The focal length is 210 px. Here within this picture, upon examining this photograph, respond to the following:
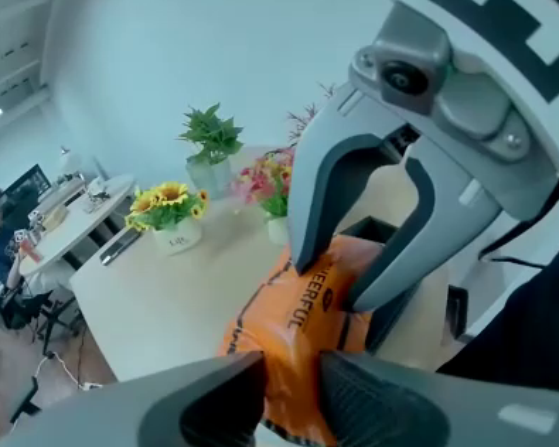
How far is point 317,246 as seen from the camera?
134 millimetres

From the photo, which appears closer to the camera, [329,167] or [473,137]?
[473,137]

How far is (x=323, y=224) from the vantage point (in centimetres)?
13.1

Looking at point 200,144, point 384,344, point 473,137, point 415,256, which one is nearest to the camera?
point 473,137

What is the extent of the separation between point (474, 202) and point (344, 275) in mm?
85

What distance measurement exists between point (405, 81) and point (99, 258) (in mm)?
869

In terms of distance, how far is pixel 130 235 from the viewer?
2.165 ft

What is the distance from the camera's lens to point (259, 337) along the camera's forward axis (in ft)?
0.313

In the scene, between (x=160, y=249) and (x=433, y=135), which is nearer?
(x=433, y=135)

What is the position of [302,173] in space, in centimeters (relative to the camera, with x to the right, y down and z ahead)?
(1.3, -3.0, 12.8)

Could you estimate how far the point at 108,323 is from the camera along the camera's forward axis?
39.8 cm

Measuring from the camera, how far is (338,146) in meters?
0.116

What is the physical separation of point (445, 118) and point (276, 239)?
0.403m

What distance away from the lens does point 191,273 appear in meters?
0.469

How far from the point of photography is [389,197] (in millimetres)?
527

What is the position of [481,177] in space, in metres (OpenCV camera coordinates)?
(0.096, -0.025, 0.078)

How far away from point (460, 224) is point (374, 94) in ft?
0.275

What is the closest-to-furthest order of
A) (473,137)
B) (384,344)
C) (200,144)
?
1. (473,137)
2. (384,344)
3. (200,144)

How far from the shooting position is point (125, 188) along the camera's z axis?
1.157 m

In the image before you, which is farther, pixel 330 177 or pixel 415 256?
pixel 330 177

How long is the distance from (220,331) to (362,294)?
1.018 ft

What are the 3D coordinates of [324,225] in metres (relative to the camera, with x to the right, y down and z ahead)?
(0.028, 0.001, 0.132)

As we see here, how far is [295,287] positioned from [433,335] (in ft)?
0.954
